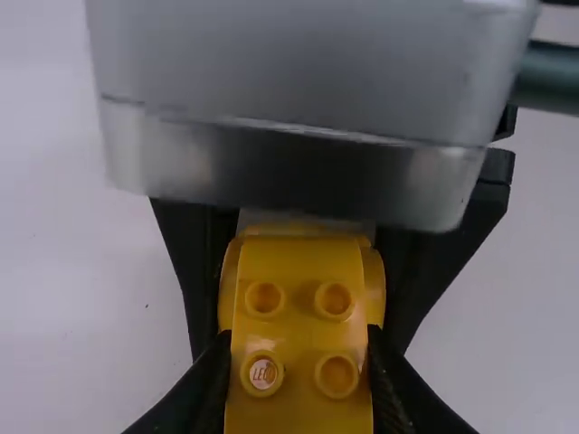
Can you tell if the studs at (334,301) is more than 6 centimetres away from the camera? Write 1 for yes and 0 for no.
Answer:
1
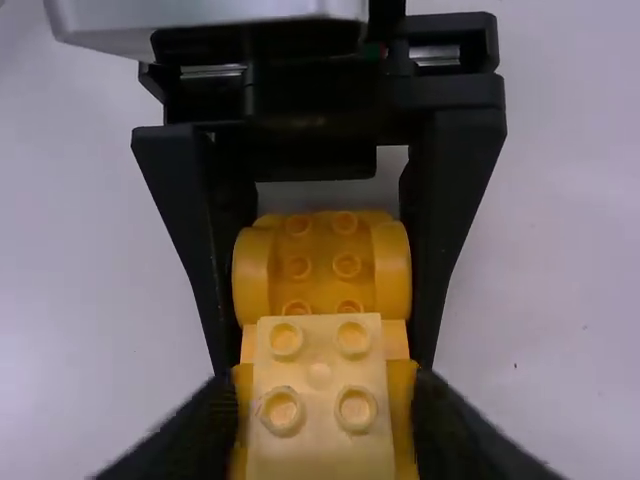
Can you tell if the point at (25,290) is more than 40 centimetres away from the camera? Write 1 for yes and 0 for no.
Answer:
0
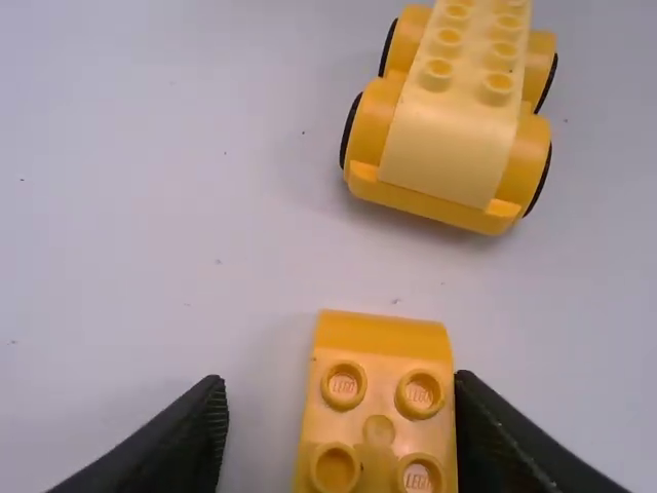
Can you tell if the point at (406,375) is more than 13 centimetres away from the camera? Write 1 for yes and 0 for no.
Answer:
0
